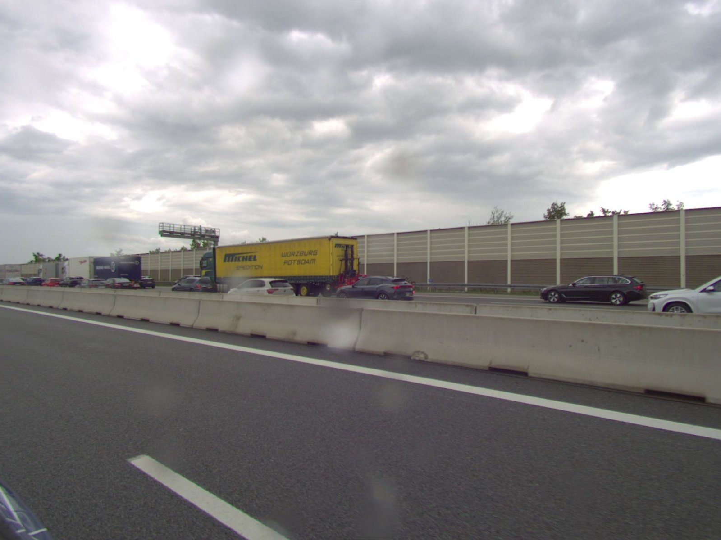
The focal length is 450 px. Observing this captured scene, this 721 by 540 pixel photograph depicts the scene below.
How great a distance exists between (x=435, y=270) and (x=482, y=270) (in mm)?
4718

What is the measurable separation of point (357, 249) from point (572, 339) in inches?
941

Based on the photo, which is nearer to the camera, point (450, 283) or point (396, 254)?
point (450, 283)

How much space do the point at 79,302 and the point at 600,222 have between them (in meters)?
33.6

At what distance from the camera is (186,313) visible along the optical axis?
510 inches

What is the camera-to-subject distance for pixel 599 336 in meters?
5.88

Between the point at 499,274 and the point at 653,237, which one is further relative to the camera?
the point at 499,274

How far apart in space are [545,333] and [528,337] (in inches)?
9.4

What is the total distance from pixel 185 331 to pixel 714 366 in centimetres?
1092

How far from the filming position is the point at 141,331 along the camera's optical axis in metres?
11.7

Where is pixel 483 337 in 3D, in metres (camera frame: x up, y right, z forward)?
(-1.00, 1.88, 6.91)

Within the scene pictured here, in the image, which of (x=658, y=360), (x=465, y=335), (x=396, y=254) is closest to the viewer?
(x=658, y=360)

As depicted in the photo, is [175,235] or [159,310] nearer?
[159,310]

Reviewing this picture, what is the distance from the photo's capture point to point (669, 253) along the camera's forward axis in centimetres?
3078

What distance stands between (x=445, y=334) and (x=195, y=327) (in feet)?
25.1

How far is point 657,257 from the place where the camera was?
31.1m

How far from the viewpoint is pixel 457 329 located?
7.21 m

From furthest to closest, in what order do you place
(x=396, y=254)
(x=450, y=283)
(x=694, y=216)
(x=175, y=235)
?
1. (x=175, y=235)
2. (x=396, y=254)
3. (x=450, y=283)
4. (x=694, y=216)

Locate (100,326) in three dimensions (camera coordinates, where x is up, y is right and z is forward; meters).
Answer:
(-1.62, -7.77, 13.37)

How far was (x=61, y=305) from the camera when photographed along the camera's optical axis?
20053 mm

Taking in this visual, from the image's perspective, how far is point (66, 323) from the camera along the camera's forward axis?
14229 mm

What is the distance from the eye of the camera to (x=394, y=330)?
8.04m

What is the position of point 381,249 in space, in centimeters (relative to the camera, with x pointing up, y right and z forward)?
(212, 214, 4735)
